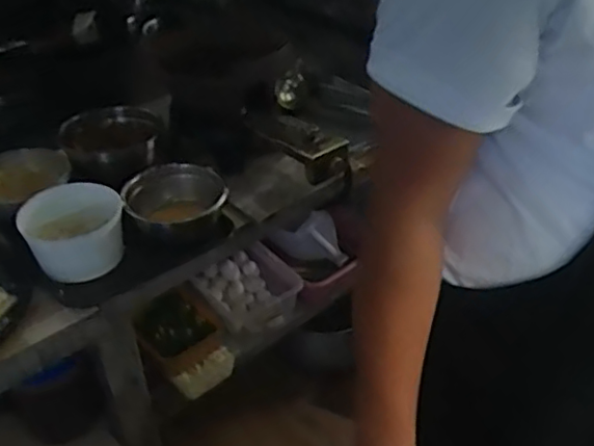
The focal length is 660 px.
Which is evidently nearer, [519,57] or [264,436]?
[519,57]

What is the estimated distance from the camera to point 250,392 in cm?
180.7

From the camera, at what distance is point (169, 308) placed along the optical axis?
1.534 metres

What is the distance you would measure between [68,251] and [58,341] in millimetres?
146

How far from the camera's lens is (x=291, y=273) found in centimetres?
154.9

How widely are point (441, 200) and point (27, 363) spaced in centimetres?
75.8

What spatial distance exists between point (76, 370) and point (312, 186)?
0.566 metres

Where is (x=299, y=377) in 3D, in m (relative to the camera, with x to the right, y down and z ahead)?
(0.007, 0.427, 1.803)

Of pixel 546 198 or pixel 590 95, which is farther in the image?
pixel 546 198

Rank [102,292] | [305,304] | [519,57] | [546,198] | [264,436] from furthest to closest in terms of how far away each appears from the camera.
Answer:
[264,436] → [305,304] → [102,292] → [546,198] → [519,57]

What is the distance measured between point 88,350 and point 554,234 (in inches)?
31.64

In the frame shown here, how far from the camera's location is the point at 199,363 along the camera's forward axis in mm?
1423

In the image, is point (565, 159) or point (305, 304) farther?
point (305, 304)

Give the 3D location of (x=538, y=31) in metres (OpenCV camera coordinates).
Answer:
(0.179, -0.142, 0.486)

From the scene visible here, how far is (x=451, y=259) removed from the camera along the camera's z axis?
2.096 feet

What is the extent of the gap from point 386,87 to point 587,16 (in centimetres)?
16.3

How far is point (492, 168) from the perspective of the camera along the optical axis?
0.561 metres

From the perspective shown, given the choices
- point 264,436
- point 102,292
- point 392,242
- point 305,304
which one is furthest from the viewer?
point 264,436

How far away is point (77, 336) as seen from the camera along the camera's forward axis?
1080 millimetres

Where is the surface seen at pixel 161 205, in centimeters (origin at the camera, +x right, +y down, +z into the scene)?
(-26.1, -3.4, 127.0)

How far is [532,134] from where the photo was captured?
52.7 cm

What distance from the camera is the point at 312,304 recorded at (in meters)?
1.523

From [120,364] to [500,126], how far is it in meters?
0.869
